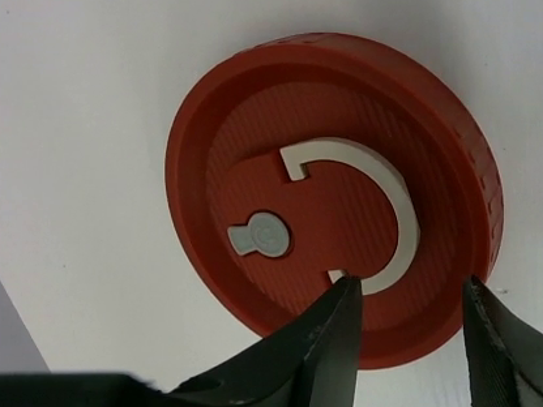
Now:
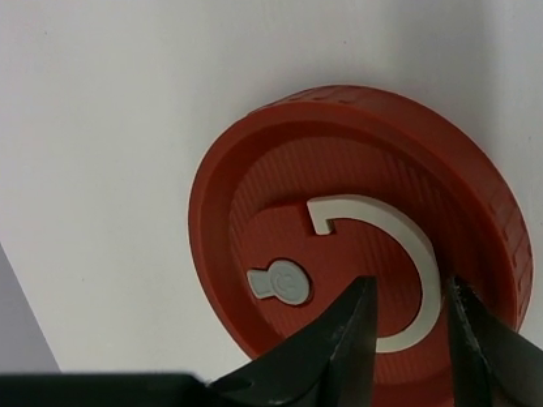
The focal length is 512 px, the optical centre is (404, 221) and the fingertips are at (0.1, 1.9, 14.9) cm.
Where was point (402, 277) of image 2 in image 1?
[378, 215]
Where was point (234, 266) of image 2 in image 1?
[214, 225]
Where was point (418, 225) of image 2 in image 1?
[390, 162]
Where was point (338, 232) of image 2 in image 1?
[313, 176]
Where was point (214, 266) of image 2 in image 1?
[194, 227]
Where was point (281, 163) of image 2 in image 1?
[253, 113]
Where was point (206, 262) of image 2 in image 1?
[186, 224]
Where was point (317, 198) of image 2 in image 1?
[291, 145]
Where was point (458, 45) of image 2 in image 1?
out of view
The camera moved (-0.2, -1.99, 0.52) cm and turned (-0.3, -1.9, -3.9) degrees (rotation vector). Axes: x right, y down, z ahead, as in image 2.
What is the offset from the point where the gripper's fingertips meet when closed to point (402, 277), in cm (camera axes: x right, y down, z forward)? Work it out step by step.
Same point in image 1: (378, 215)
Lens distortion: small
Corrected for the turn = (378, 215) rotated by (0.3, 1.9, 3.9) degrees = (396, 211)
Parallax in y = 211 - 277 = -66 px
Pixels from centre = 211 - 221 = -10 px
Depth = (focal length · move down - pixels from centre · move ahead) / parallax = (512 · (-1.99) - (-10) · 0.52) / (-66) = (-1018.88 - (-5.2)) / (-66) = -1013.68 / (-66) = 15.4 cm
Right of the camera = (x - centre x) · depth / focal length = (402 - 404) · 15.4 / 512 = -0.1 cm
Down from the camera = (y - centre y) · depth / focal length = (277 - 221) · 15.4 / 512 = 1.7 cm
Offset = (right, down, depth) - fingertips = (-0.1, 1.7, 15.4) - (0.1, 1.9, 14.9) = (-0.2, -0.2, 0.5) cm
Is that point where the fingertips would close? yes
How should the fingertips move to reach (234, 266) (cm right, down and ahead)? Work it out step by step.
Same point in image 1: (214, 225)
Lens distortion: small
Corrected for the turn = (214, 225) rotated by (0.3, 1.9, 3.9) degrees = (233, 210)
Parallax in y = 210 - 266 = -56 px
Pixels from centre = 210 - 221 = -11 px
Depth = (focal length · move down - pixels from centre · move ahead) / parallax = (512 · (-1.99) - (-11) · 0.52) / (-56) = (-1018.88 - (-5.72)) / (-56) = -1013.16 / (-56) = 18.1 cm
Right of the camera = (x - centre x) · depth / focal length = (234 - 404) · 18.1 / 512 = -6.0 cm
Down from the camera = (y - centre y) · depth / focal length = (266 - 221) · 18.1 / 512 = 1.6 cm
Offset = (right, down, depth) - fingertips = (-6.0, 1.6, 18.1) - (0.1, 1.9, 14.9) = (-6.1, -0.3, 3.2) cm
Is that point where the fingertips would close? no
